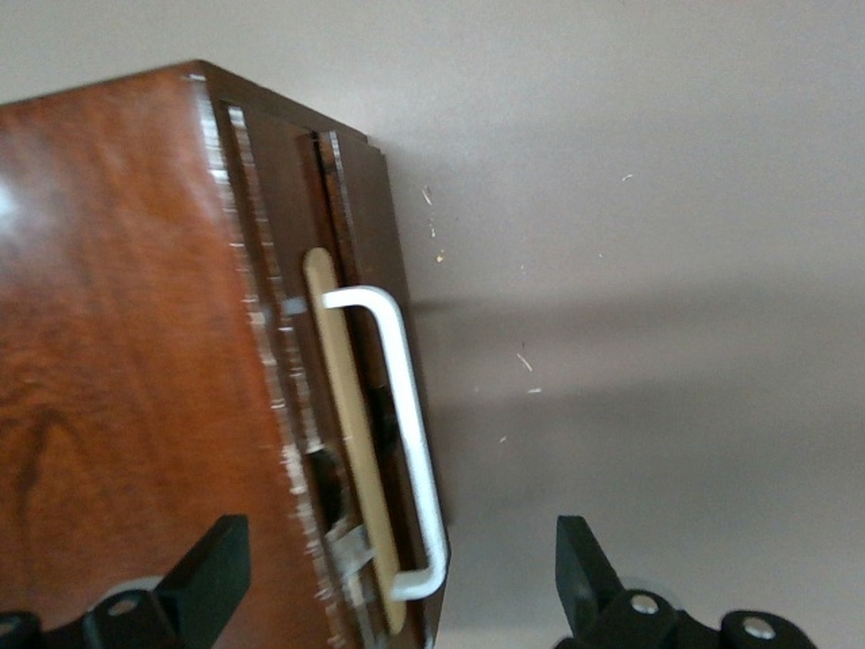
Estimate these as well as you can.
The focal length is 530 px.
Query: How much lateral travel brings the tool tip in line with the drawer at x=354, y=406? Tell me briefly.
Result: About 2.8 cm left.
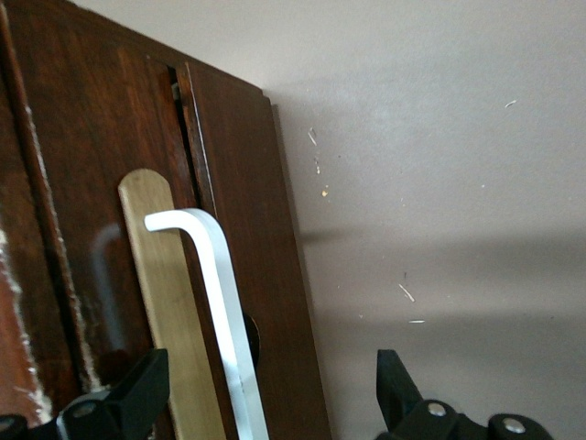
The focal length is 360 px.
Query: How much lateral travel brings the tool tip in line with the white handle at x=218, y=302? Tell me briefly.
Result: About 2.2 cm left.
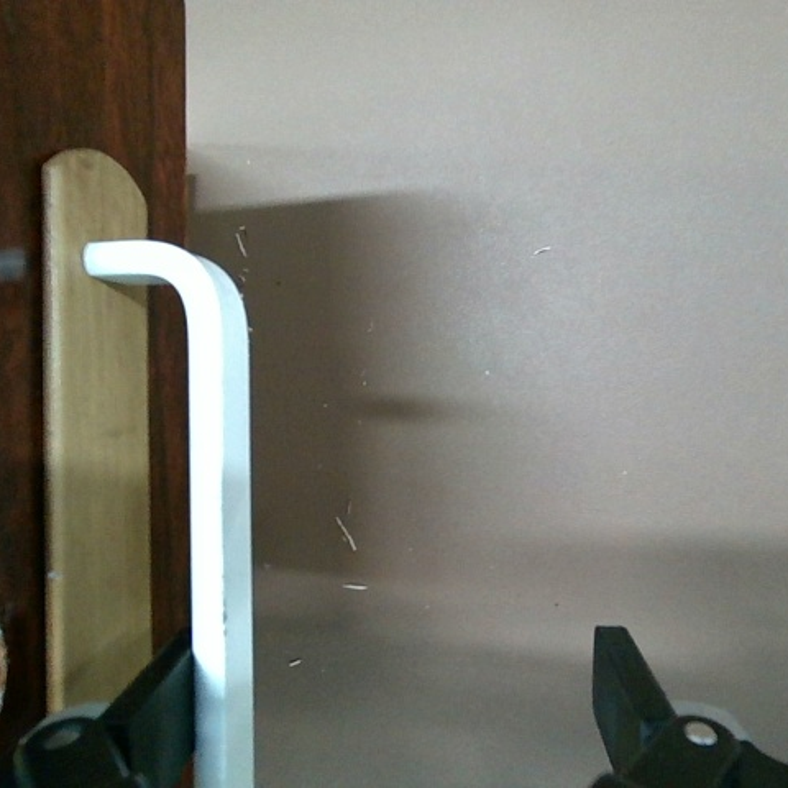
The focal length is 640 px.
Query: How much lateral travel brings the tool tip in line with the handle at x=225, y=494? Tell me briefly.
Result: About 3.4 cm left.
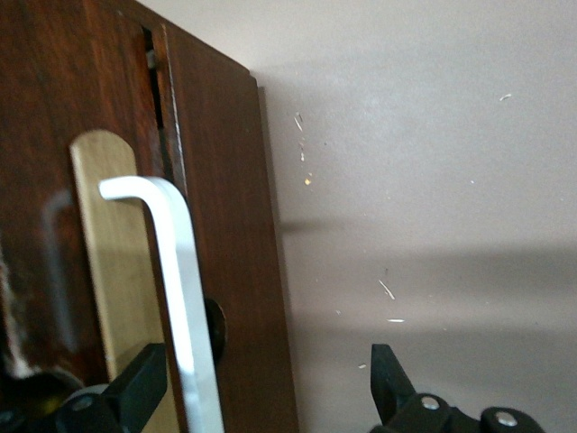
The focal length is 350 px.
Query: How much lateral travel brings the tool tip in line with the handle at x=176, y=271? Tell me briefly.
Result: About 3.3 cm left.
